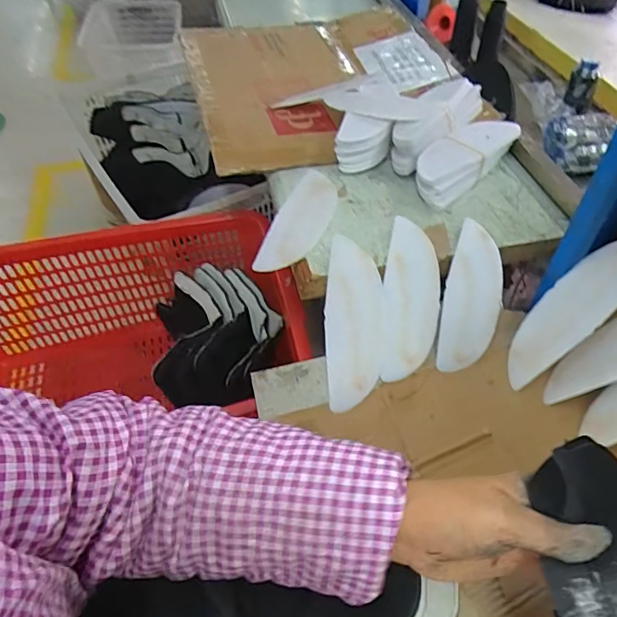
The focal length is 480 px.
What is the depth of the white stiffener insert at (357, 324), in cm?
57.4
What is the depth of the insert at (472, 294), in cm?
61.5
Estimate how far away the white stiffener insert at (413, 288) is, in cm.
60.0
